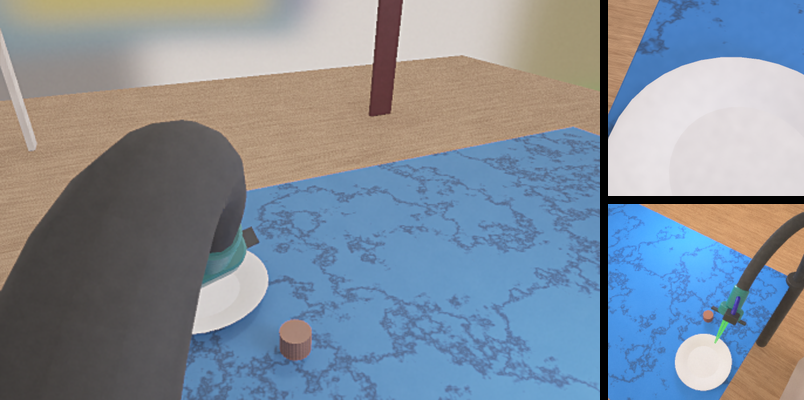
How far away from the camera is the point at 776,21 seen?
343mm

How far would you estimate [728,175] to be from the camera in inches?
8.83

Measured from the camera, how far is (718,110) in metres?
0.259

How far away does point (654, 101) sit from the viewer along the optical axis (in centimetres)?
24.5

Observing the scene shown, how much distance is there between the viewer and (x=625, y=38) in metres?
1.385

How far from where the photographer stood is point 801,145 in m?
0.245

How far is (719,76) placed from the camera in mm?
268

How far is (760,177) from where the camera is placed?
0.740 feet
